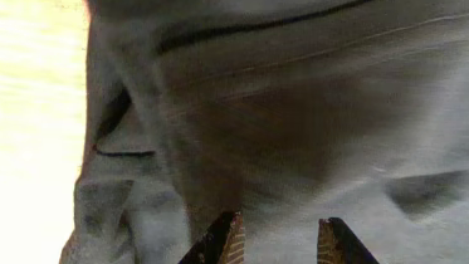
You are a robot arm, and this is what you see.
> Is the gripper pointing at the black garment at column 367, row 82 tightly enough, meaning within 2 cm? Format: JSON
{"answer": false}
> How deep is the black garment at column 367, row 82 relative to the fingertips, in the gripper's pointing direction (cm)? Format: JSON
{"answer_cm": 5.9}
